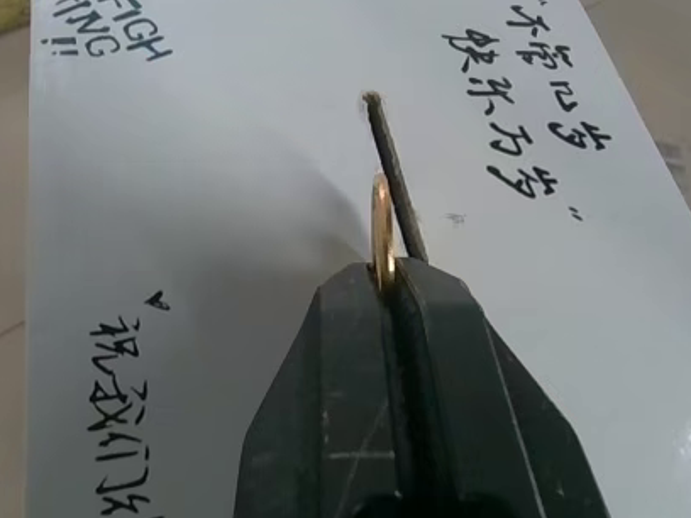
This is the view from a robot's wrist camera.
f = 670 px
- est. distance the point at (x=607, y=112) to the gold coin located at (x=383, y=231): 7.1cm
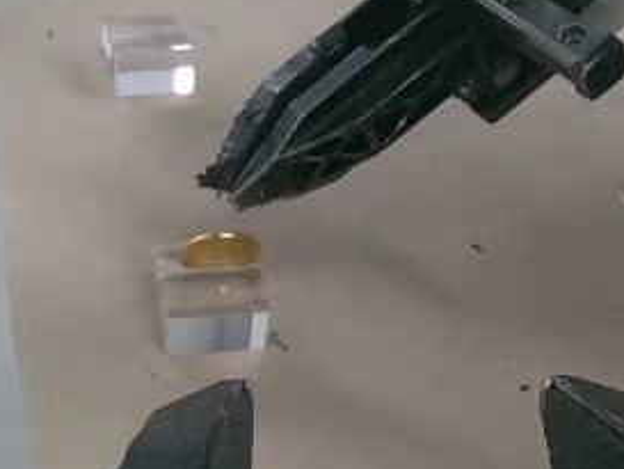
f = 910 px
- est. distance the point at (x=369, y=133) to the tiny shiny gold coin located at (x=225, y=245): 4.9cm
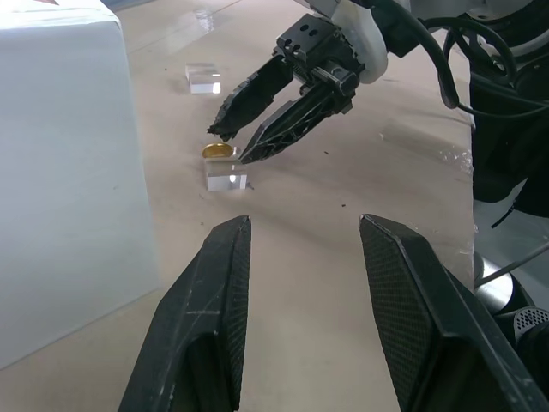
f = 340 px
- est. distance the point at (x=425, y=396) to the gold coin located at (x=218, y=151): 21.0cm
